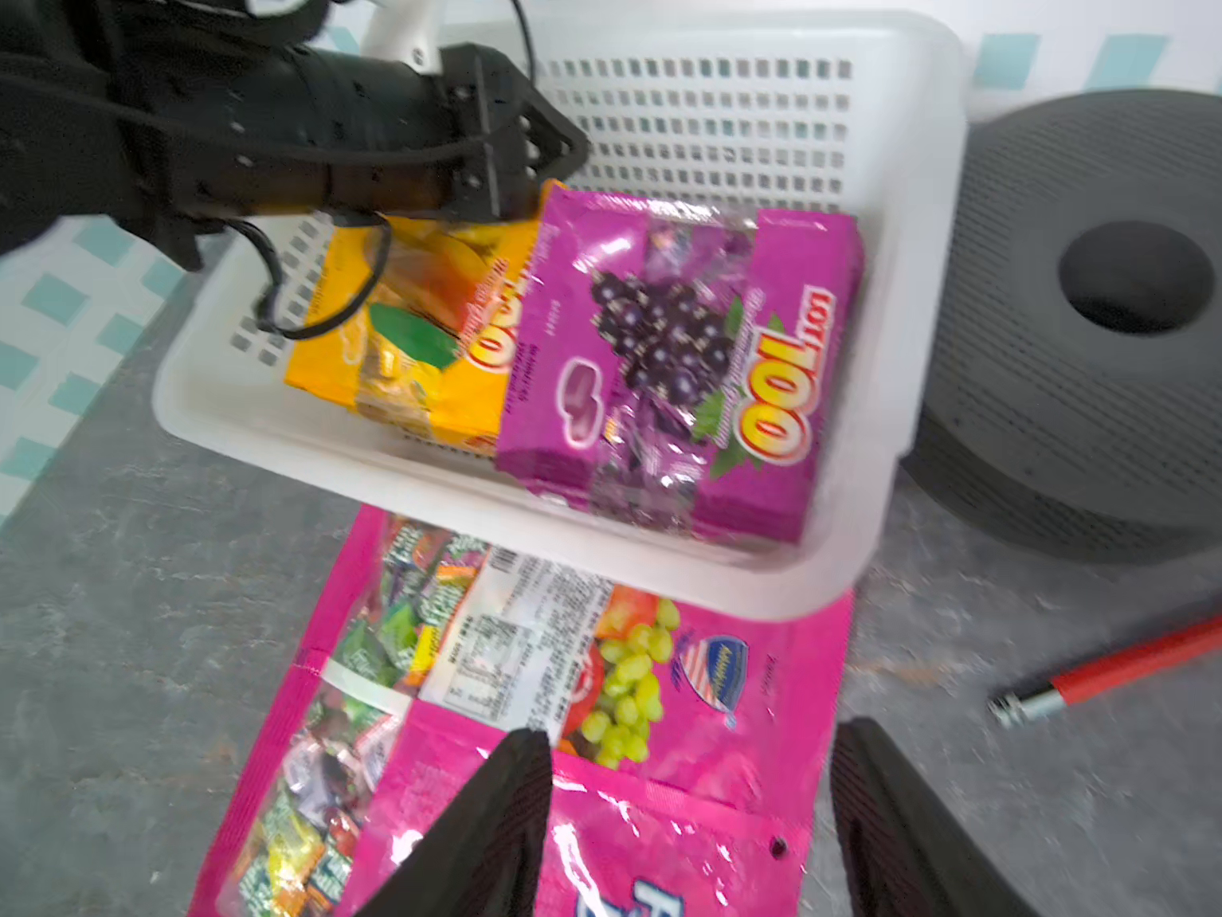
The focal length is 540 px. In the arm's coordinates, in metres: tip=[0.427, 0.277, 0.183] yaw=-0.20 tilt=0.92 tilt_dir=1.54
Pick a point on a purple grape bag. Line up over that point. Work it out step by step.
Purple grape bag: pixel (684, 307)
Spot straight below the gripper: (769, 750)
Offset right in the image ~ -0.023 m
Offset up in the image ~ 0.171 m
Image right, in the arm's axes = (cos(yaw), sin(yaw)) = (cos(-0.20), sin(-0.20)) = (0.980, -0.199)
Image up, in the arm's axes = (-sin(yaw), cos(yaw)) = (0.199, 0.980)
Move = offset right * image right + offset up * image up = -0.023 * (0.980, -0.199) + 0.171 * (0.199, 0.980) = (0.011, 0.172) m
Goal = tip + move = (0.427, 0.277) + (0.011, 0.172) = (0.438, 0.449) m
Length of the move = sqrt(0.011**2 + 0.172**2) = 0.172 m
Lined up to begin with (within 0.02 m)? 0.172 >= 0.02, so no
